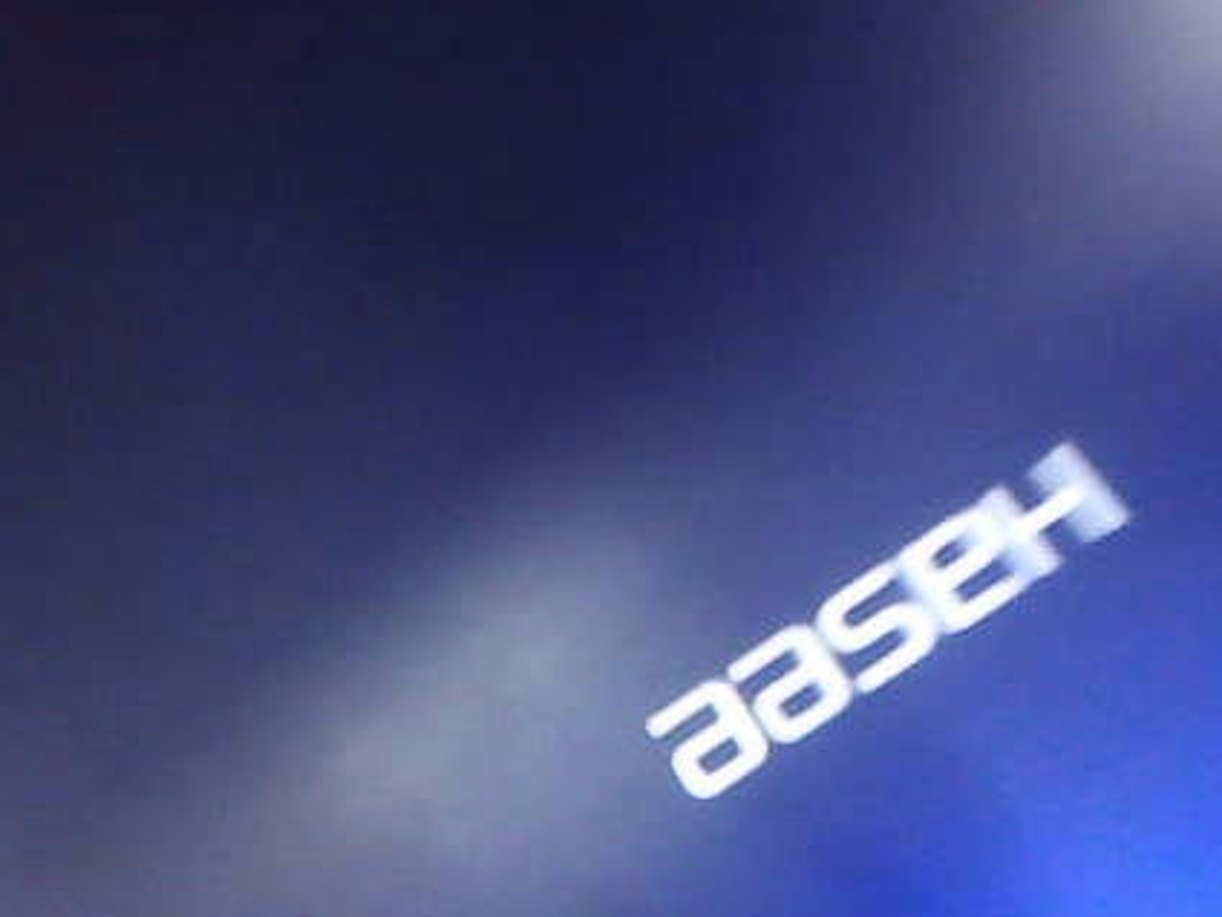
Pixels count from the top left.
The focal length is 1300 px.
Question: Tell me if the white Hasee logo at column 989, row 552 is wider than 24 millimeters.
Answer: No

Question: longest dimension the white Hasee logo at column 989, row 552
Give it in millimetres.
Answer: Somewhere around 64 millimeters.

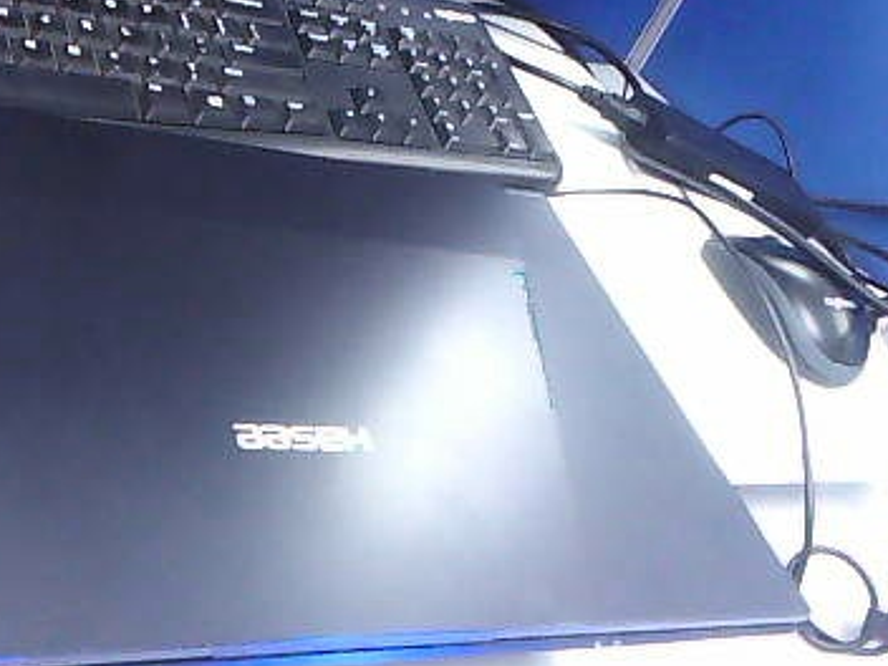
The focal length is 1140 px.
Question: Tell me if the black mouse at column 823, row 319 is wider than 20 millimeters.
Answer: Yes

Question: longest dimension the black mouse at column 823, row 319
Give it in millimetres.
Answer: Somewhere around 99 millimeters.

